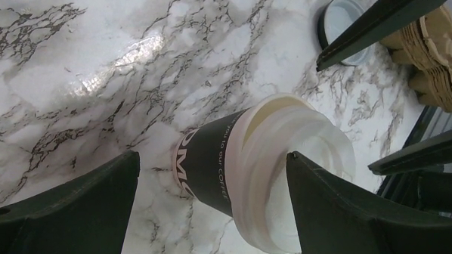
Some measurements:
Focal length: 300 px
Query: Would a block dropped immediately to the image-right of the lid at [344, 10] crowd the space between the lid at [344, 10] and the cup at [230, 162]?
Result: No.
Query: With x increasing to the right across the image, is the x-coordinate of the lid at [344, 10] greater than that of the cup at [230, 162]?
Result: Yes.
Query: Of the lid at [344, 10] and the cup at [230, 162], is the lid at [344, 10] the one that isn't nearer the camera?
Result: Yes.
